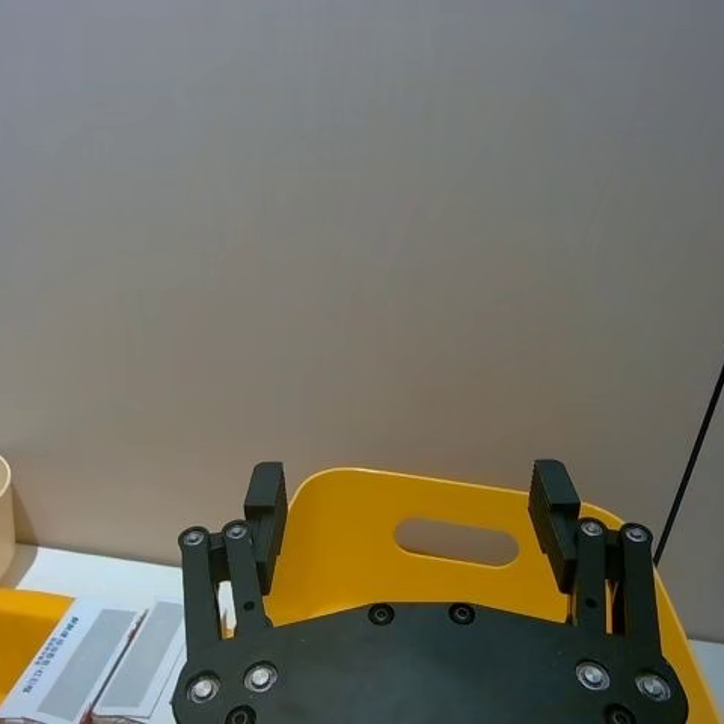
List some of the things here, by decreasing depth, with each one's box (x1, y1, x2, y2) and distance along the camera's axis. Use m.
yellow plastic tray: [265, 469, 721, 724]; 0.389 m
white box: [92, 600, 186, 724]; 0.241 m

